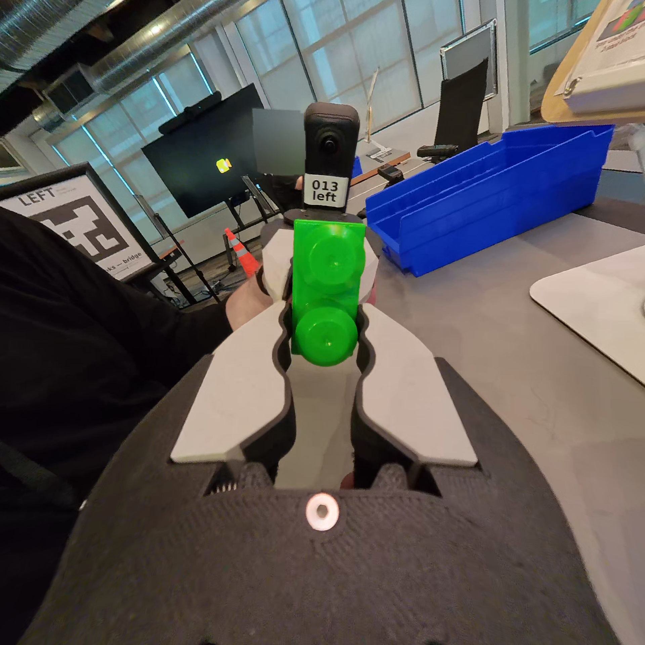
The z-distance from the camera to the surface at (515,23) is 3.51 metres.
The surface at (276,242) has a depth from the camera of 0.20 metres.
The camera's distance to the surface at (375,116) comes out to 4.42 metres.
The surface at (276,242) and the surface at (160,104) are 5.93 metres apart.
Looking through the camera, the surface at (561,492) is about 0.16 metres away.
